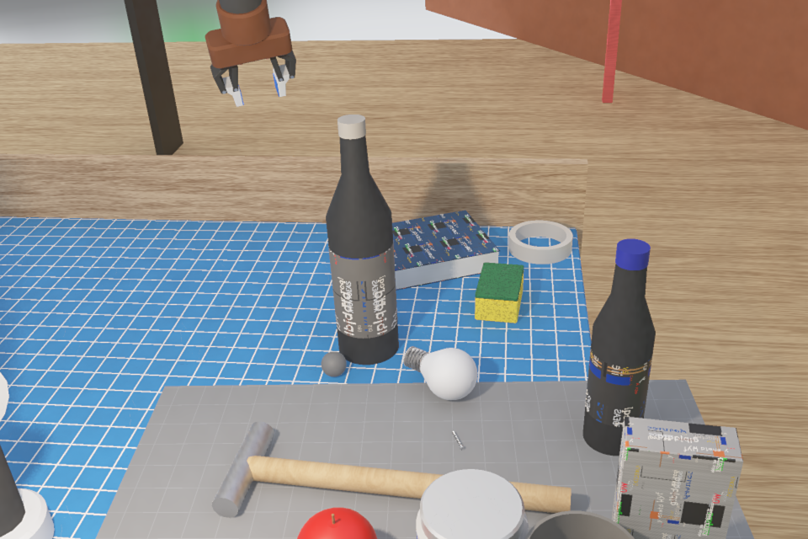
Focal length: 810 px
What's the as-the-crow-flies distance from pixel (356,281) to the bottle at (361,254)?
Approx. 3.6 cm
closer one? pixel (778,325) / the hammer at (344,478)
The hammer at (344,478)
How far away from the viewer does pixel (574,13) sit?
Approx. 454.6 cm
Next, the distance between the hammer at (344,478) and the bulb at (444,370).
Approx. 16.9 cm
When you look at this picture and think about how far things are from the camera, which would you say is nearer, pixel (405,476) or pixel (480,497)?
Pixel (480,497)
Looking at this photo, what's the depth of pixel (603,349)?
Approx. 78.1 cm
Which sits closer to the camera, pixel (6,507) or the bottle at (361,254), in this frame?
Pixel (6,507)
